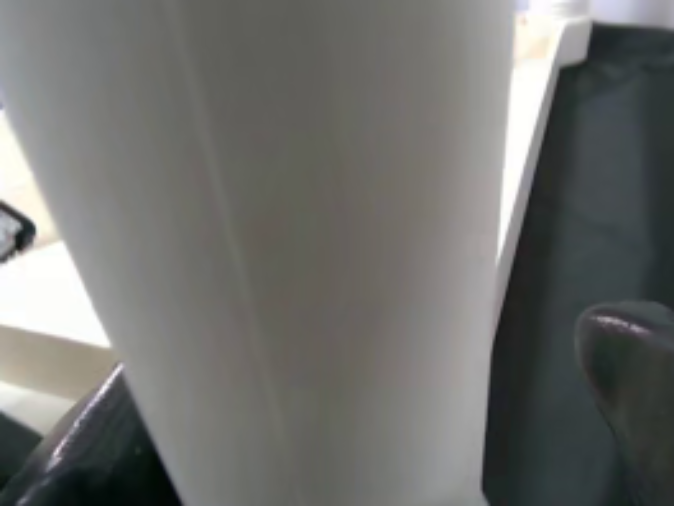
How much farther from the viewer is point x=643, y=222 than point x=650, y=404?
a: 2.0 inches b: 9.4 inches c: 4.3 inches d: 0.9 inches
b: 9.4 inches
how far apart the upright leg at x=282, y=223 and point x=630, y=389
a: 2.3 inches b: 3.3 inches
a: 2.3 inches
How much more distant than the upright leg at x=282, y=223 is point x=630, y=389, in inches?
0.9 inches.
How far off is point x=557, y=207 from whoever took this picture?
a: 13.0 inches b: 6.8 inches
a: 13.0 inches
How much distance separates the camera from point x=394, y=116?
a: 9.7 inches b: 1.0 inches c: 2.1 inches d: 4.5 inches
c: 2.1 inches
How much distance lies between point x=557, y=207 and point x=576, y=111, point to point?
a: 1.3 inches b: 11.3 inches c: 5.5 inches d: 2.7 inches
c: 5.5 inches
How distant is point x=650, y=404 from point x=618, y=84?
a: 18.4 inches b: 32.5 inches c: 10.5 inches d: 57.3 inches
a: 18.4 inches
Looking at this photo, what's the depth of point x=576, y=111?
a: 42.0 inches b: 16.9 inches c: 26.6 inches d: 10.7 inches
b: 16.9 inches
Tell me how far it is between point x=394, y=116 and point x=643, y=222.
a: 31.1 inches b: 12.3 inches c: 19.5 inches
b: 12.3 inches
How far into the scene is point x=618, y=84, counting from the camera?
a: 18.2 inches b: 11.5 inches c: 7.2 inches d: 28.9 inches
a: 18.2 inches
